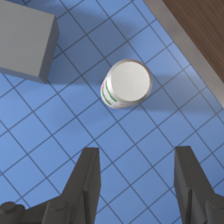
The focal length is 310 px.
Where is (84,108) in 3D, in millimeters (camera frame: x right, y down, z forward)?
(-41, -6, 486)

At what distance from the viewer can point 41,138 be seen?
0.479 meters

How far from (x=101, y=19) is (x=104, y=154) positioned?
211mm

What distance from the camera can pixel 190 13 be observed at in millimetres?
1118

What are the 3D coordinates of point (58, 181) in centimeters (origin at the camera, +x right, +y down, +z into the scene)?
(-8.1, 10.4, 47.9)

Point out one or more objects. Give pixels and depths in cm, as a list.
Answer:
- can (126, 84): 35.7 cm
- box (7, 38): 39.6 cm

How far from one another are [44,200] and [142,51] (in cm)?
27.4

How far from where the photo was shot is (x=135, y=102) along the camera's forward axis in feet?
1.183

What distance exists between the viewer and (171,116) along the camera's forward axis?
1.634 feet

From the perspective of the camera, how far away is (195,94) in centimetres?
50.3

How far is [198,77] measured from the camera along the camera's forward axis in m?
0.504

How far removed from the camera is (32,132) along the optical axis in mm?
478

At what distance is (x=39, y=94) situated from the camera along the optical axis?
0.480 metres
